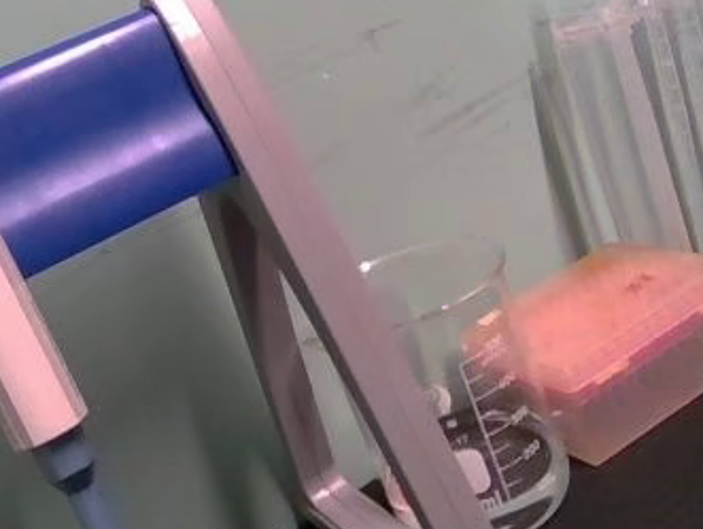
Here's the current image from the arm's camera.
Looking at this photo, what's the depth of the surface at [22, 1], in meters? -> 0.370 m
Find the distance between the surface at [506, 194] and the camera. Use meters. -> 0.526 m
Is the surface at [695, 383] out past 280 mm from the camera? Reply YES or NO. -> YES
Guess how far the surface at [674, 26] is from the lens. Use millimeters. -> 548 mm
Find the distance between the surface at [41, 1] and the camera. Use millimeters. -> 374 mm
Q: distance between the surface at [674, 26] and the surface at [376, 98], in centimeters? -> 20.8 cm
